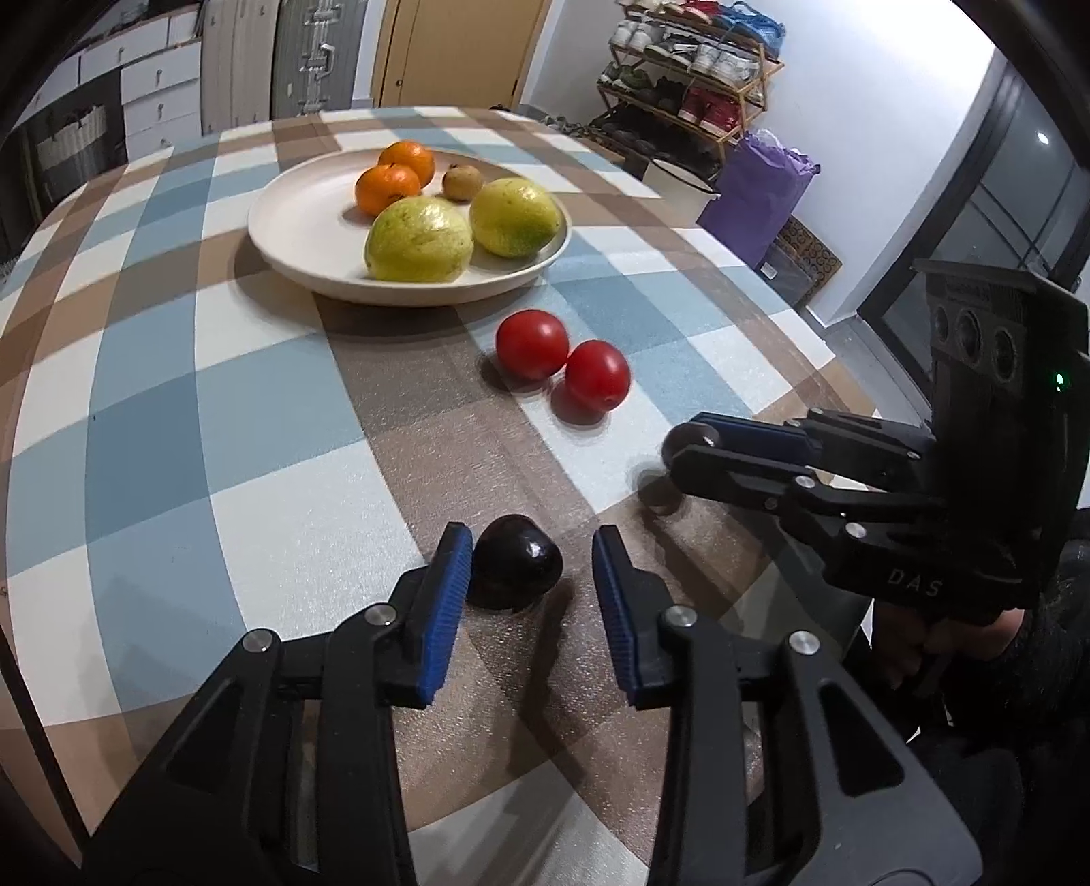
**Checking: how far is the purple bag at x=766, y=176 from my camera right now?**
about 99.4 cm

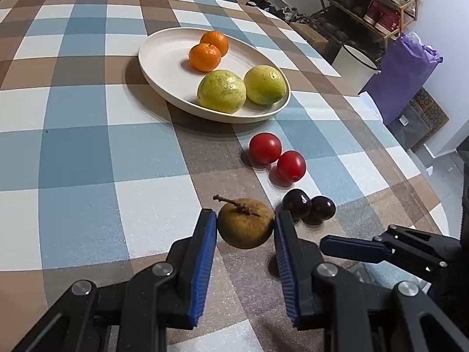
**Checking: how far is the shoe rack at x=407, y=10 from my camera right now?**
about 126.1 cm

